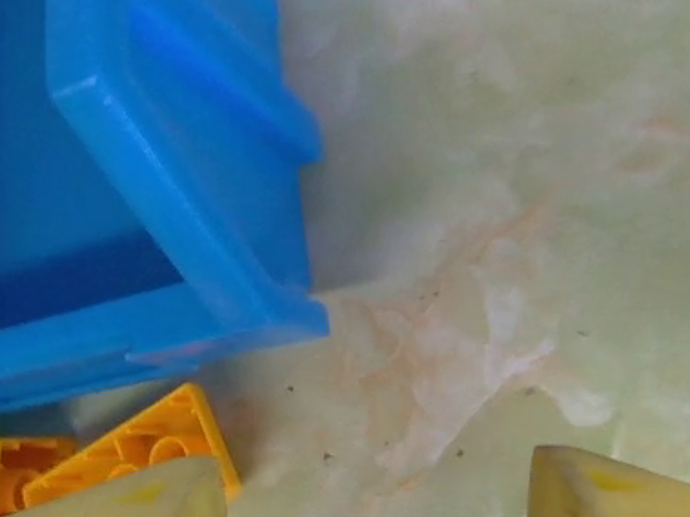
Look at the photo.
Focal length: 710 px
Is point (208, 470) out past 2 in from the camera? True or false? True.
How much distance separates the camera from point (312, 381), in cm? Approx. 21.4 cm.
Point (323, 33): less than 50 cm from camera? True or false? True.
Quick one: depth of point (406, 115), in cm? Approx. 22.0 cm.
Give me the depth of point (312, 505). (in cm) Approx. 20.7 cm.
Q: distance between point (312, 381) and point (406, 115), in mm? Approx. 86 mm.
